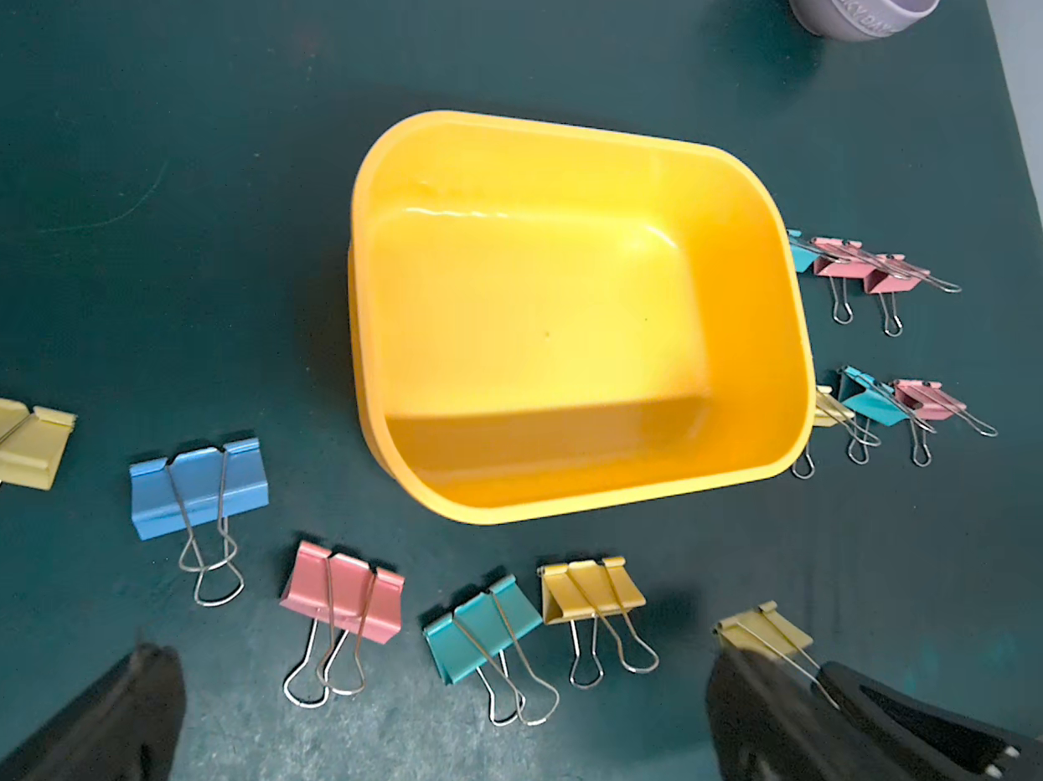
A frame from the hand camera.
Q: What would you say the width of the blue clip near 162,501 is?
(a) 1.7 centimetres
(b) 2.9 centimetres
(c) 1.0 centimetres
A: b
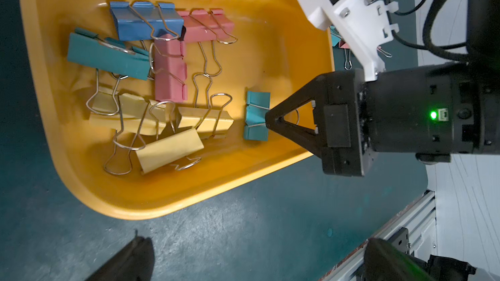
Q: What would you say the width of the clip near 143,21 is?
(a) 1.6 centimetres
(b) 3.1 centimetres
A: b
